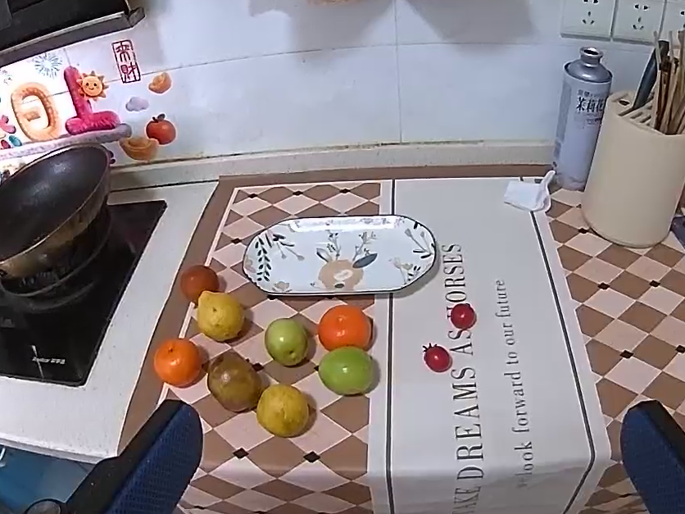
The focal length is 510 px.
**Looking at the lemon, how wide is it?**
Maybe 0.064 m.

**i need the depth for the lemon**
Maybe 0.506 m.

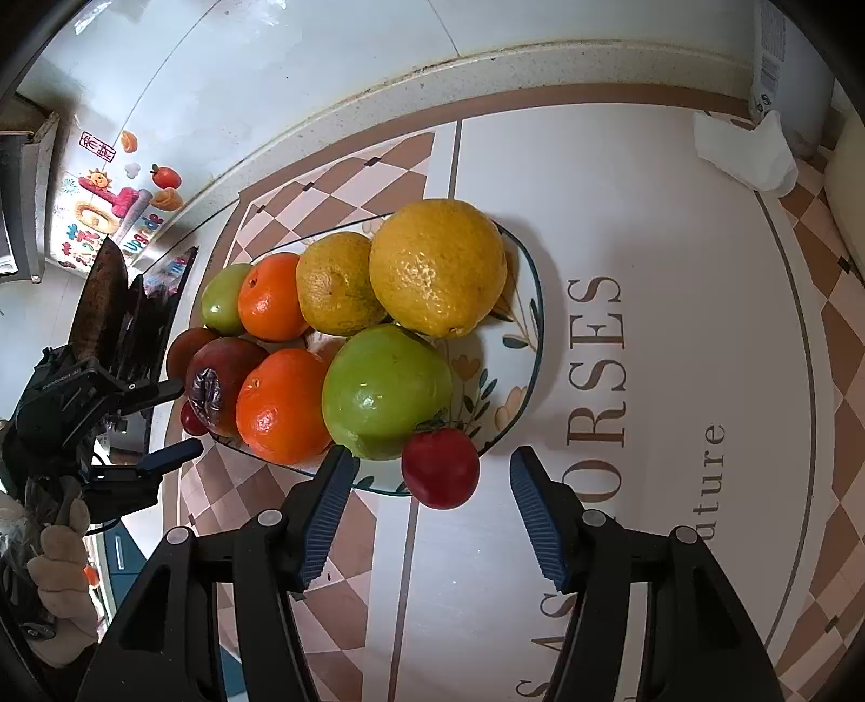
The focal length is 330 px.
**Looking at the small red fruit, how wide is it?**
Maybe 0.028 m.

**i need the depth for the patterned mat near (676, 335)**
Maybe 0.130 m.

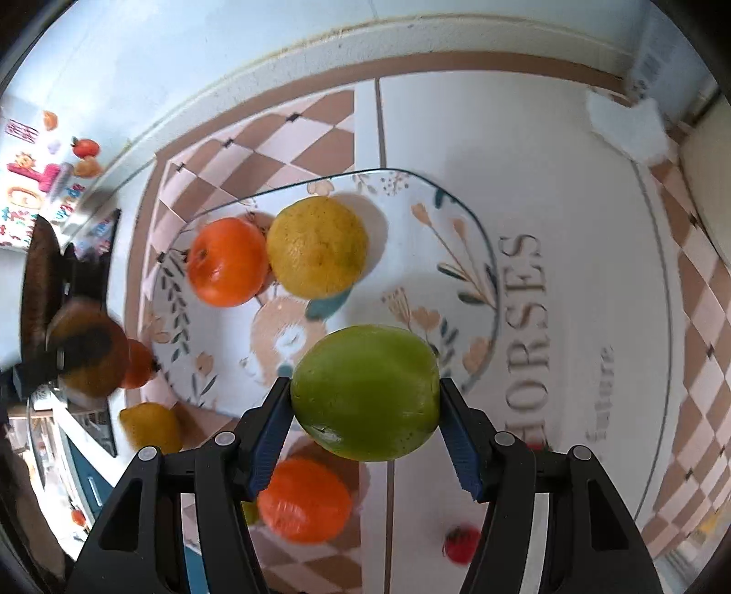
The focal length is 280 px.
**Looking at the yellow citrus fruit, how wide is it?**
Maybe 0.052 m.

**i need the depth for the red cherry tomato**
Maybe 0.128 m.

